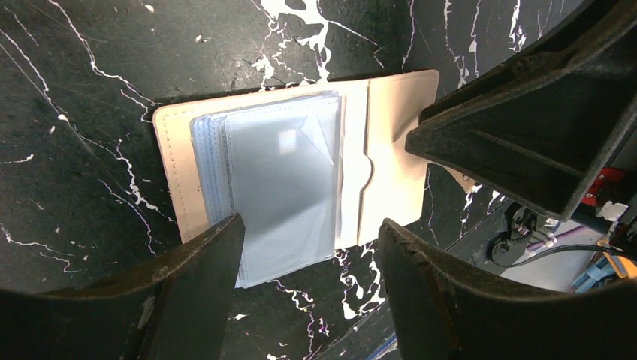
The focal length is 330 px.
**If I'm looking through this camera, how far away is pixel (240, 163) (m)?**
0.144 m.

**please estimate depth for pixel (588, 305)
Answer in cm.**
3.9 cm.

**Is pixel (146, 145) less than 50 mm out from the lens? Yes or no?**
No.

